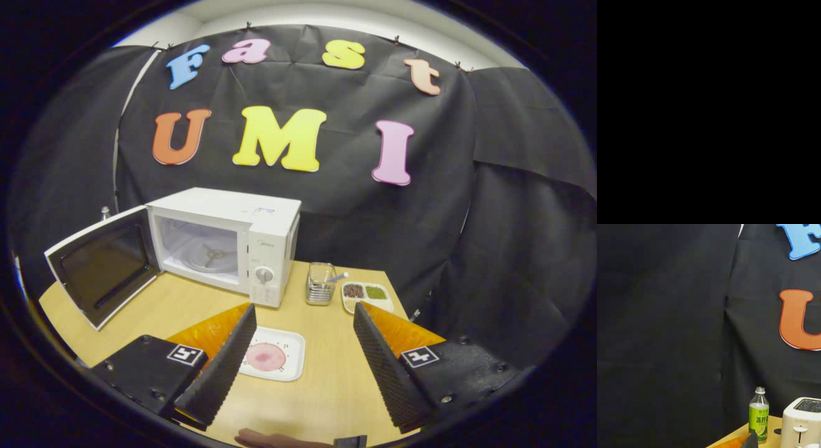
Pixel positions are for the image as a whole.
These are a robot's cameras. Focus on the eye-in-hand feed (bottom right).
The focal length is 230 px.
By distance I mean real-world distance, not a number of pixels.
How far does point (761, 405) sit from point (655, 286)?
62.2 centimetres

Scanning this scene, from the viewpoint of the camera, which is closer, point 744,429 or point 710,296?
point 744,429

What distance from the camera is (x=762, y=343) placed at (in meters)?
0.958

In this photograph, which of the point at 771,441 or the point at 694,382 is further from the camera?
the point at 694,382

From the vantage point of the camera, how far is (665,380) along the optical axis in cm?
88.5

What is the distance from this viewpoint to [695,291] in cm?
95.0

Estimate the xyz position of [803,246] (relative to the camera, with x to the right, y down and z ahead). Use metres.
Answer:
(0.417, -0.502, 0.932)

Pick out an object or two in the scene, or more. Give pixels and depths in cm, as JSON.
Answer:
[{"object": "green bottle", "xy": [758, 415], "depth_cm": 60.6}, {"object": "white toaster", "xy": [803, 425], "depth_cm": 48.8}]

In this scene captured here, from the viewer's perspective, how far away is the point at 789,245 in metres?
0.975

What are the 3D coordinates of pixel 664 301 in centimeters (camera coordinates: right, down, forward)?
(-18.7, -14.8, 88.0)

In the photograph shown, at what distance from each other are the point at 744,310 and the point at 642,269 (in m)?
0.507

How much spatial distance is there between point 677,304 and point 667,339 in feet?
0.531

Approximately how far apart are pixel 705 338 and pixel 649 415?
43.8 cm

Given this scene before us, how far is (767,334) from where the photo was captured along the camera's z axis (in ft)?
3.129

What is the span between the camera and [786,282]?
95.7 cm

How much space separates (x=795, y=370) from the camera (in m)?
0.879

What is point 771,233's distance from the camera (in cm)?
101.7

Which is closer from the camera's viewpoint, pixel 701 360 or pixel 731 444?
pixel 731 444
